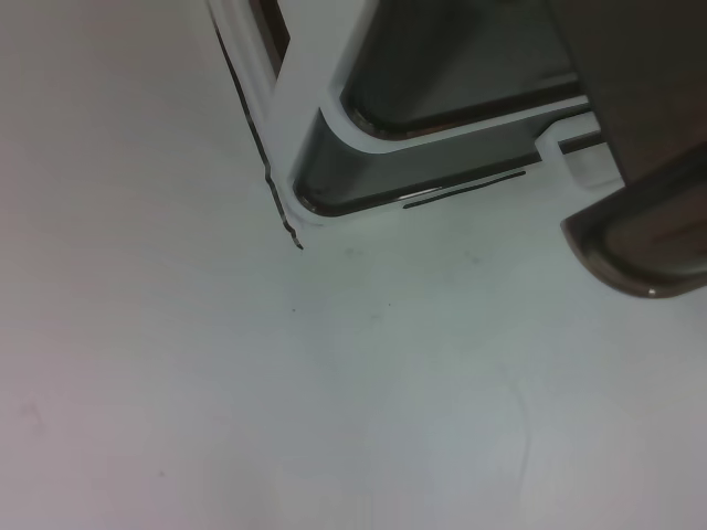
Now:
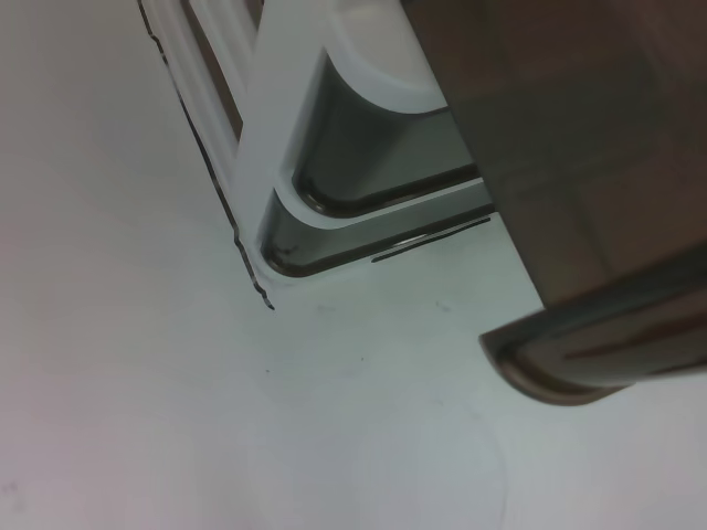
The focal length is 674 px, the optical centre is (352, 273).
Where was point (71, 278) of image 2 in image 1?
[98, 205]
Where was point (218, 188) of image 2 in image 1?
[251, 123]
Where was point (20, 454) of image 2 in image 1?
[39, 379]
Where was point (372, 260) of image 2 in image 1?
[404, 205]
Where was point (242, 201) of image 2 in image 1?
[278, 132]
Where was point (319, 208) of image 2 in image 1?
[369, 127]
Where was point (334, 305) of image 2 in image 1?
[363, 249]
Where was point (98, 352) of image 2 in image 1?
[123, 282]
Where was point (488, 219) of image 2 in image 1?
[524, 172]
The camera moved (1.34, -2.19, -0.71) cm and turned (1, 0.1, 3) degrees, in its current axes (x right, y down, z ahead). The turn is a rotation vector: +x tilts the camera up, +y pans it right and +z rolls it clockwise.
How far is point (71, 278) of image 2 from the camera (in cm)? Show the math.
Match in image 1: (98, 205)
Lens distortion: small
Corrected for the turn = (98, 205) rotated by (-1, -0.1, -3) degrees = (94, 230)
Shift in y = 230 - 278 = -48 px
Pixels from centre = 230 - 273 = -43 px
Depth = (focal length · move down - pixels from centre · move ahead) / shift = (674 · (-2.19) - (-43) · (-0.71)) / (-48) = (-1476.06 - 30.53) / (-48) = -1506.59 / (-48) = 31.4 cm
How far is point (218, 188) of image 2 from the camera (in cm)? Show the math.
Match in image 1: (251, 123)
Lens distortion: small
Corrected for the turn = (251, 123) rotated by (-1, -0.1, -3) degrees = (243, 141)
Shift in y = 141 - 188 = -47 px
Pixels from centre = 141 - 273 = -132 px
Depth = (focal length · move down - pixels from centre · move ahead) / shift = (674 · (-2.19) - (-132) · (-0.71)) / (-47) = (-1476.06 - 93.72) / (-47) = -1569.78 / (-47) = 33.4 cm
